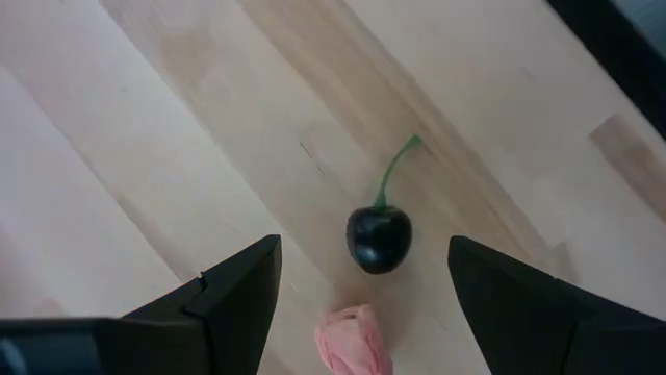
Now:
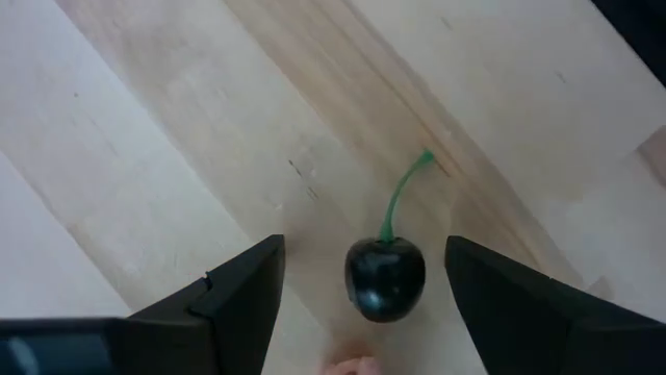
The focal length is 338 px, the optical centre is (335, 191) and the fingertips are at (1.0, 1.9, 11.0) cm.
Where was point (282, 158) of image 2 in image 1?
[293, 141]
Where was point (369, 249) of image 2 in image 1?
[366, 214]
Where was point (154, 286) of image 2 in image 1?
[191, 251]
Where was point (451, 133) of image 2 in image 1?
[434, 119]
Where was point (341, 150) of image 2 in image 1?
[344, 134]
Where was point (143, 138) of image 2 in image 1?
[179, 125]
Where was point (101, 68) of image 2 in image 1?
[143, 65]
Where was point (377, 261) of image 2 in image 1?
[372, 224]
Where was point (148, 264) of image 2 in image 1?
[184, 230]
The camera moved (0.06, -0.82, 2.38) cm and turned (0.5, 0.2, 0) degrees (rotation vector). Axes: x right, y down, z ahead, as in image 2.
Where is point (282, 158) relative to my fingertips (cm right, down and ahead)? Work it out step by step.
Same point in image 1: (293, 141)
Lens distortion: small
Corrected for the turn = (293, 141) rotated by (-0.5, -0.2, 0) degrees = (292, 144)
Parallax in y = 144 − 158 = -14 px
Pixels from centre = 144 − 191 = -47 px
Depth = (focal length × move down − pixels from centre × move ahead) ÷ parallax = (338 × (-0.82) − (-47) × 2.38) ÷ (-14) = (-277.16 − (-111.86)) ÷ (-14) = -165.3 ÷ (-14) = 11.8 cm
Right of the camera = (x − centre x) × depth ÷ focal length = (282 − 335) × 11.8 ÷ 338 = -1.9 cm
Down from the camera = (y − centre y) × depth ÷ focal length = (158 − 191) × 11.8 ÷ 338 = -1.2 cm
From the fingertips = (right, down, depth) − fingertips = (-1.9, -1.2, 11.8) − (1.0, 1.9, 11.0) = (-2.9, -3.1, 0.8) cm
Between the fingers? no
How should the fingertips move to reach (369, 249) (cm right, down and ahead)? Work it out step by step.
Same point in image 1: (366, 214)
Lens distortion: small
Corrected for the turn = (366, 214) rotated by (-0.5, -0.2, 0) degrees = (365, 217)
Parallax in y = 217 − 249 = -32 px
Pixels from centre = 217 − 191 = 26 px
Depth = (focal length × move down − pixels from centre × move ahead) ÷ parallax = (338 × (-0.82) − 26 × 2.38) ÷ (-32) = (-277.16 − 61.88) ÷ (-32) = -339.04 ÷ (-32) = 10.6 cm
Right of the camera = (x − centre x) × depth ÷ focal length = (369 − 335) × 10.6 ÷ 338 = 1.1 cm
Down from the camera = (y − centre y) × depth ÷ focal length = (249 − 191) × 10.6 ÷ 338 = 1.8 cm
From the fingertips = (right, down, depth) − fingertips = (1.1, 1.8, 10.6) − (1.0, 1.9, 11.0) = (0.1, -0.1, -0.4) cm
Between the fingers? yes
